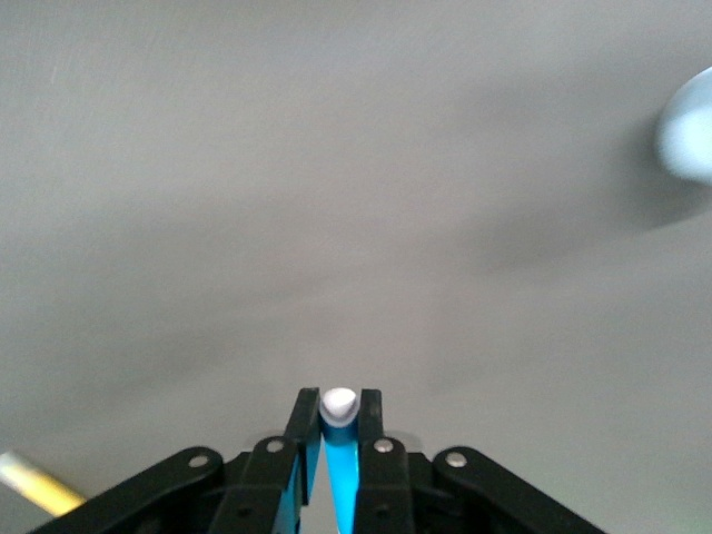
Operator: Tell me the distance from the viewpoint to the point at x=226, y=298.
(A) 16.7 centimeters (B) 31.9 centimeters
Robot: B
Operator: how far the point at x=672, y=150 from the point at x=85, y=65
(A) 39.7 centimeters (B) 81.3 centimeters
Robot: A
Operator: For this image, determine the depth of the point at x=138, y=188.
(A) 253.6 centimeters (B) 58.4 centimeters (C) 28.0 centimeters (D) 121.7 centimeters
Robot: C
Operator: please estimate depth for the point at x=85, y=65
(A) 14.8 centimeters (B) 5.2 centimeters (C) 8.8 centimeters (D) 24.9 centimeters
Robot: D
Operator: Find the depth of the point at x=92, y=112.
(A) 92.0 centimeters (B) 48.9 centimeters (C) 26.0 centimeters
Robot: C
